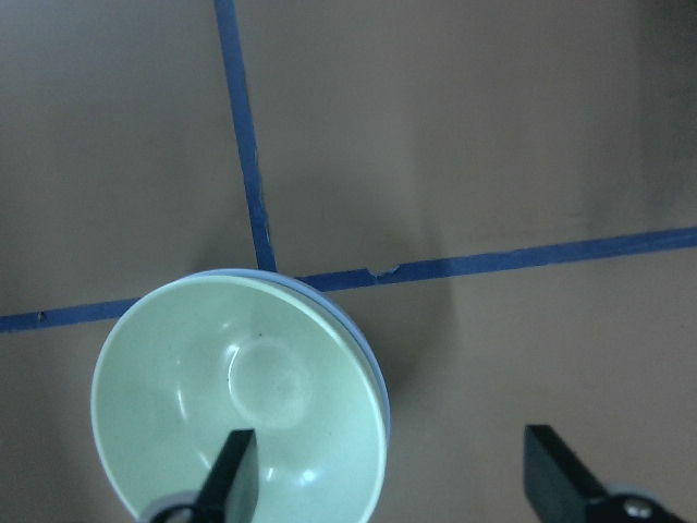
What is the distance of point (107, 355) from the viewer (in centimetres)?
22.7

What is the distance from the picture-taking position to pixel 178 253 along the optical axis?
0.278 metres

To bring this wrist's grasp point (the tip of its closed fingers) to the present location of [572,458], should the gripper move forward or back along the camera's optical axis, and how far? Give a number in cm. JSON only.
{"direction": "back", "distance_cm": 3.4}

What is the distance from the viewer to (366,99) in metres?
0.252

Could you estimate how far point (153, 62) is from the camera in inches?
10.26

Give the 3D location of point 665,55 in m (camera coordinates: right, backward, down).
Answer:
(0.146, -0.233, -0.096)

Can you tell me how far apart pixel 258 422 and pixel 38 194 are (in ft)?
0.576

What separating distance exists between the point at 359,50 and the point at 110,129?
0.453 ft

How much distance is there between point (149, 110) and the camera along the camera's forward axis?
0.265 m

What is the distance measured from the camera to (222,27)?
254 mm

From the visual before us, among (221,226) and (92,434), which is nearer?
(221,226)

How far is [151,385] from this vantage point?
25.3cm

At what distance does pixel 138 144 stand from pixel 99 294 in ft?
0.290

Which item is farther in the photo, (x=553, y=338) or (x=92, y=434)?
(x=92, y=434)

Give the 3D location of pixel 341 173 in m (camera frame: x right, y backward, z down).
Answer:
(-0.005, -0.260, -0.045)

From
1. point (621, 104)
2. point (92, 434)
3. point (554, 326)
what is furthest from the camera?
point (92, 434)

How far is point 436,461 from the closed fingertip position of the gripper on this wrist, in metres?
0.137

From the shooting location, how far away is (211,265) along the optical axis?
277 mm

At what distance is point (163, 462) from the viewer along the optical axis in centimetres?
25.4

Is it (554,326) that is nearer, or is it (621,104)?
(621,104)

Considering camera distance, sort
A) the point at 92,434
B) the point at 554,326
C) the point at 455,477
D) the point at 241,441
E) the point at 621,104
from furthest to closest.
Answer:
1. the point at 92,434
2. the point at 455,477
3. the point at 554,326
4. the point at 621,104
5. the point at 241,441

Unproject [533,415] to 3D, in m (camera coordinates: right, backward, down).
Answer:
(0.097, -0.270, 0.082)

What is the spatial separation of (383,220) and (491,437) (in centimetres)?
13.1

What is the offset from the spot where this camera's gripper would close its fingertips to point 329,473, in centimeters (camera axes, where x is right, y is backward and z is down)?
(-2.3, -9.9, 5.1)

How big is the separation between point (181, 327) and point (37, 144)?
0.132 m

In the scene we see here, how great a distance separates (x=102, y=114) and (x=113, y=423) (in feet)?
0.519

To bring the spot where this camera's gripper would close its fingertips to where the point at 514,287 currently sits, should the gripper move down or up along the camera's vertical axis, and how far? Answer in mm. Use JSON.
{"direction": "up", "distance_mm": 45}
